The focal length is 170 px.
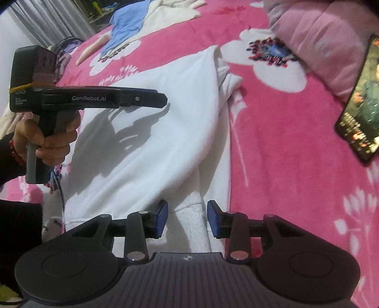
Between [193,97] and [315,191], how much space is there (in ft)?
0.562

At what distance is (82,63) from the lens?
0.521 metres

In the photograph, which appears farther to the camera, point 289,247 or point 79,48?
point 79,48

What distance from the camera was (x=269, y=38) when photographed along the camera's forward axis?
28.4 cm

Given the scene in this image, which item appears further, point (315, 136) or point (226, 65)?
point (226, 65)

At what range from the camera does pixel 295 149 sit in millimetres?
176

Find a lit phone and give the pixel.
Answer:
[360, 111]

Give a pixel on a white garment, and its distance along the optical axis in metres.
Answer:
(151, 132), 0.215 metres

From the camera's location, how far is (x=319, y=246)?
0.172ft

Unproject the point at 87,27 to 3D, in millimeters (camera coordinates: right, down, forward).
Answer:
(-951, -1263, 1076)

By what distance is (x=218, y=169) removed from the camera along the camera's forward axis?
190 millimetres

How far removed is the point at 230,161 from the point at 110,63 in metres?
0.442

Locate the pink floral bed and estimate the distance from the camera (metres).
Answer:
(284, 166), 0.173 metres

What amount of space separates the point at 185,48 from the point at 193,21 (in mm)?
177

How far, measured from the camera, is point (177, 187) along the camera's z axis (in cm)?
16.4

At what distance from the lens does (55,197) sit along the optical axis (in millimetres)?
248

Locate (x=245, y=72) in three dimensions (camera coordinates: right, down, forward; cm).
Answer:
(8.9, -14.6, 25.1)

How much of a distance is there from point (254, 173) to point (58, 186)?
316 millimetres

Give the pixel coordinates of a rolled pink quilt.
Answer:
[320, 31]

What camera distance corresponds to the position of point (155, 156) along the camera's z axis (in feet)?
0.643

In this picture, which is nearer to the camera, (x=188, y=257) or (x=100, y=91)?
(x=188, y=257)
